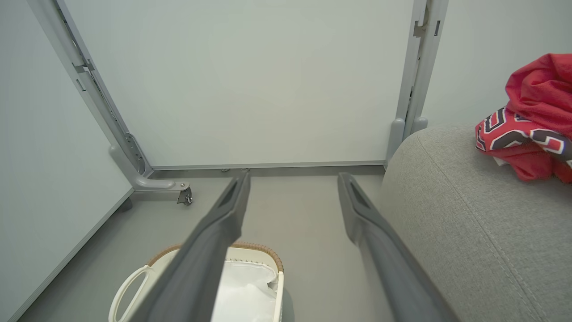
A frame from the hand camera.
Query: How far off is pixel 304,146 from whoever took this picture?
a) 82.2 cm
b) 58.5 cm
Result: a
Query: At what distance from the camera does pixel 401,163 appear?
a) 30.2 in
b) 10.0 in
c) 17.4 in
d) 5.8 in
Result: c
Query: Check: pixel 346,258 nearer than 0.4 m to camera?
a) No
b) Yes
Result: a
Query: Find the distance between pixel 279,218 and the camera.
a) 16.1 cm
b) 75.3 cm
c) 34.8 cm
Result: b
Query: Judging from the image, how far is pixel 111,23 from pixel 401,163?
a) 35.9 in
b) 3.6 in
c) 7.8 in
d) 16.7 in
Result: a
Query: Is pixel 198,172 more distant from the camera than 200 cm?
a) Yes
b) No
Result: b
